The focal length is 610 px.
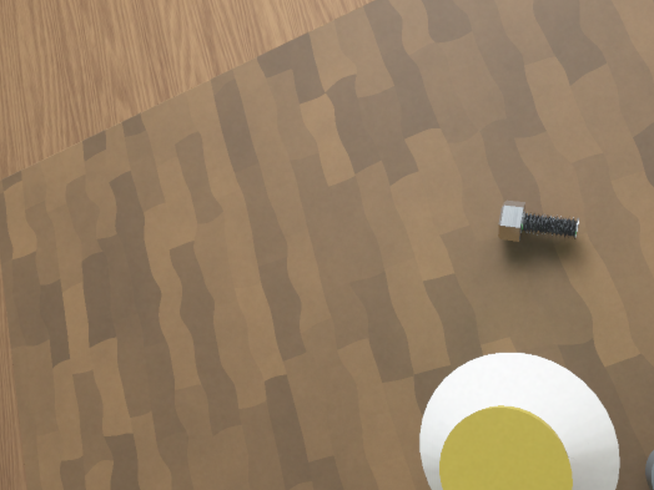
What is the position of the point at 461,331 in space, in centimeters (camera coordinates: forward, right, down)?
(33.1, 7.3, 4.7)

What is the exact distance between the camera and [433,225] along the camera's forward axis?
0.348 metres

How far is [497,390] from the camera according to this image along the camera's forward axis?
176mm

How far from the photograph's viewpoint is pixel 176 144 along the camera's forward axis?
42.0 centimetres

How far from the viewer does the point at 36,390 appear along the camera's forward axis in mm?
416

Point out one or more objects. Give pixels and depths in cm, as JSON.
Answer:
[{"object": "bottle", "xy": [518, 451], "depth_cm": 14.2}, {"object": "bolt", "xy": [531, 222], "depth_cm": 31.8}]

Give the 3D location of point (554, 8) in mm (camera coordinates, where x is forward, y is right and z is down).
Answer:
(351, 130, -135)

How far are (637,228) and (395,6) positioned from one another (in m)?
0.196

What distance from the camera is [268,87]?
40.4 cm

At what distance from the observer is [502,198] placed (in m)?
0.339

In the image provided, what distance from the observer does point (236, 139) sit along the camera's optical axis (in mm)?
404

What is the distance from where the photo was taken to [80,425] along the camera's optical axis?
0.399 metres
